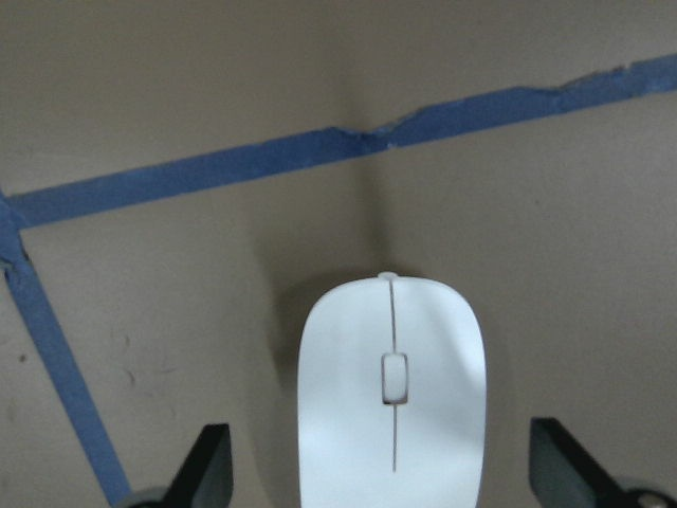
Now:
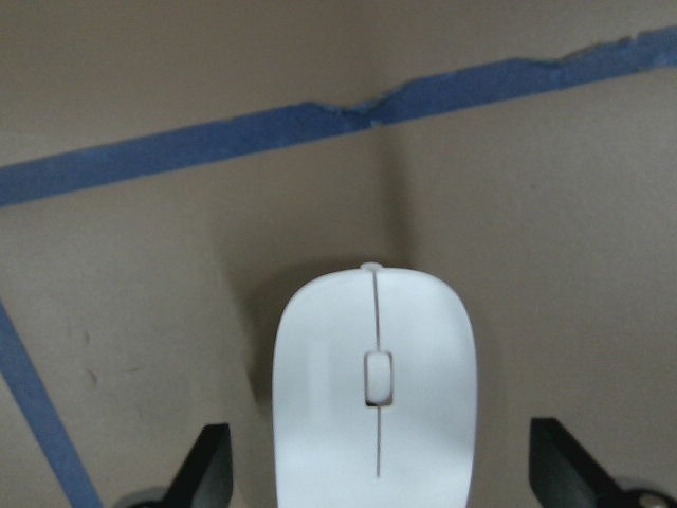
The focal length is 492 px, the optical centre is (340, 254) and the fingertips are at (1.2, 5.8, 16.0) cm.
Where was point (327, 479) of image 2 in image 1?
[347, 474]
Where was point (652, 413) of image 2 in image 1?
[651, 414]
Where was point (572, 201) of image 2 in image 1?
[574, 216]
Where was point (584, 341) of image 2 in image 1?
[587, 345]
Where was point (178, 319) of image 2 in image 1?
[210, 323]
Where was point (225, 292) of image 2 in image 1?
[254, 299]
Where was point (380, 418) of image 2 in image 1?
[396, 416]
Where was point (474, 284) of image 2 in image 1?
[483, 292]
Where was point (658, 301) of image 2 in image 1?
[657, 308]
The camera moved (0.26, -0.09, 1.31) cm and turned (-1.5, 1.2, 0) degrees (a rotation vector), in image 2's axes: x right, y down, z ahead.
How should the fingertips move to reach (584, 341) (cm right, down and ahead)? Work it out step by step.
In image 1: (587, 345)
Lens distortion: small
Without the rotation = (587, 345) rotated by (1.5, -1.2, 0) degrees = (573, 331)
Parallax in x = 573 - 584 = -11 px
Pixels from centre = 573 - 340 = 233 px
Depth = (focal length * move right - pixels from centre * move ahead) / parallax = (492 * 0.26 - 233 * 1.31) / (-11) = (127.92 - 305.23) / (-11) = -177.31 / (-11) = 16.1 cm
Right of the camera = (x - centre x) * depth / focal length = (584 - 340) * 16.1 / 492 = 8.0 cm
Down from the camera = (y - centre y) * depth / focal length = (341 - 254) * 16.1 / 492 = 2.8 cm
From the fingertips = (right, down, depth) - fingertips = (8.0, 2.8, 16.1) - (1.2, 5.8, 16.0) = (6.8, -3.0, 0.1) cm
Between the fingers? no
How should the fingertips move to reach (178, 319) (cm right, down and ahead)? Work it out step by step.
In image 1: (210, 323)
Lens distortion: small
Without the rotation = (210, 323) rotated by (1.5, -1.2, 0) degrees = (199, 310)
Parallax in x = 199 - 178 = 21 px
Pixels from centre = 199 - 340 = -141 px
Depth = (focal length * move right - pixels from centre * move ahead) / parallax = (492 * 0.26 - (-141) * 1.31) / 21 = (127.92 - (-184.71)) / 21 = 312.63 / 21 = 14.9 cm
Right of the camera = (x - centre x) * depth / focal length = (178 - 340) * 14.9 / 492 = -4.9 cm
Down from the camera = (y - centre y) * depth / focal length = (319 - 254) * 14.9 / 492 = 2.0 cm
From the fingertips = (right, down, depth) - fingertips = (-4.9, 2.0, 14.9) - (1.2, 5.8, 16.0) = (-6.1, -3.8, -1.1) cm
Between the fingers? no
